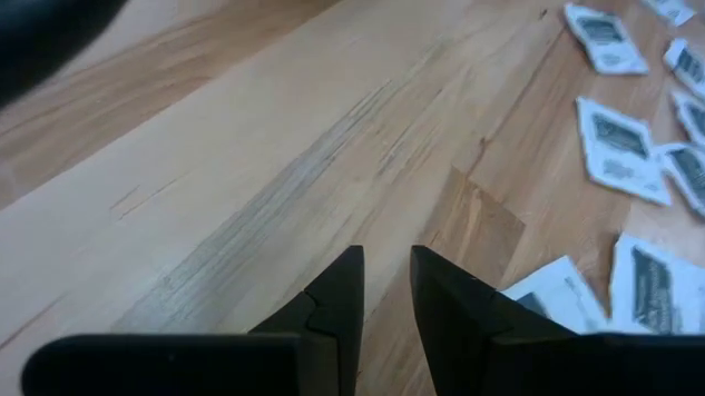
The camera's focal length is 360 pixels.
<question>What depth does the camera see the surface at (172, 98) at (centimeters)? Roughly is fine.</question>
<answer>13 cm</answer>
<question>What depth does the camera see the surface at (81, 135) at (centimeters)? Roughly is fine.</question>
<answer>11 cm</answer>
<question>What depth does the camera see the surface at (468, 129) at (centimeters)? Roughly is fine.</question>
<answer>16 cm</answer>
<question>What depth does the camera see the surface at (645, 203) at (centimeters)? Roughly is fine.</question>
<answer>18 cm</answer>
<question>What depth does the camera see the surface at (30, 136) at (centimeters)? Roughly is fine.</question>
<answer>11 cm</answer>
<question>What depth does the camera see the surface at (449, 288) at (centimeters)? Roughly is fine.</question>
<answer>8 cm</answer>
